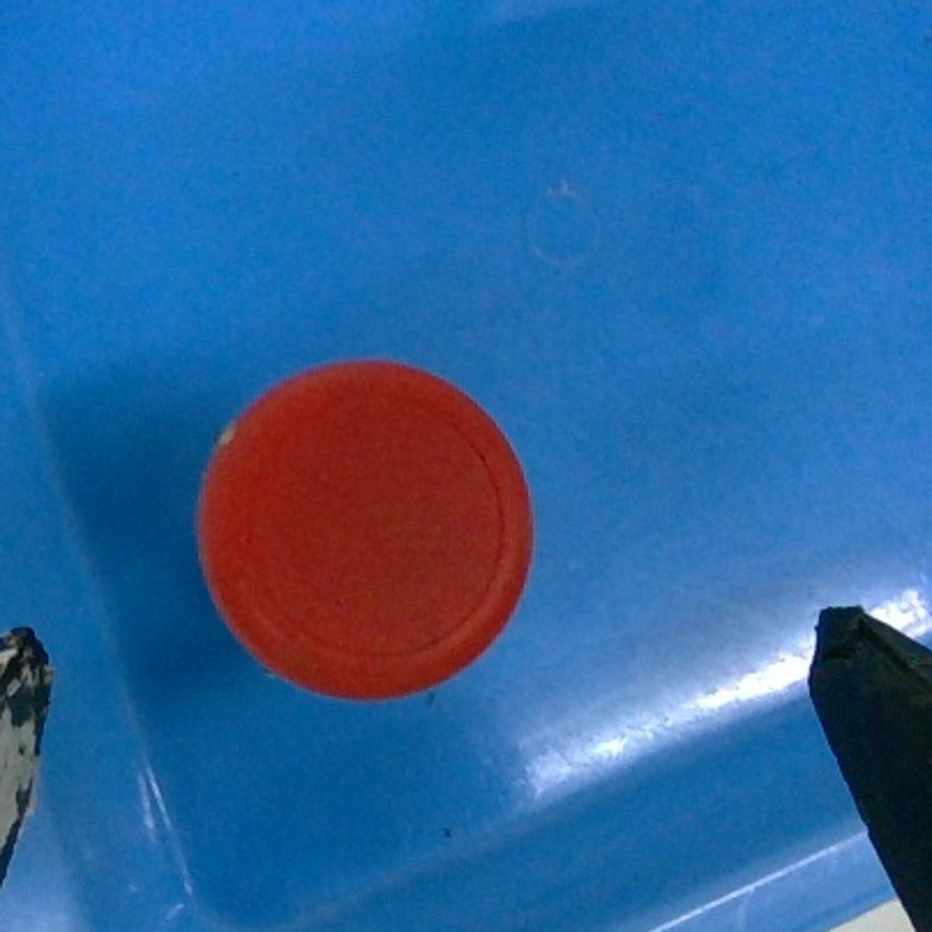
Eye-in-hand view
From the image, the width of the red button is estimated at 1.5 inches.
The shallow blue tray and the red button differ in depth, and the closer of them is the red button.
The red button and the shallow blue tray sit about 5.3 inches from each other.
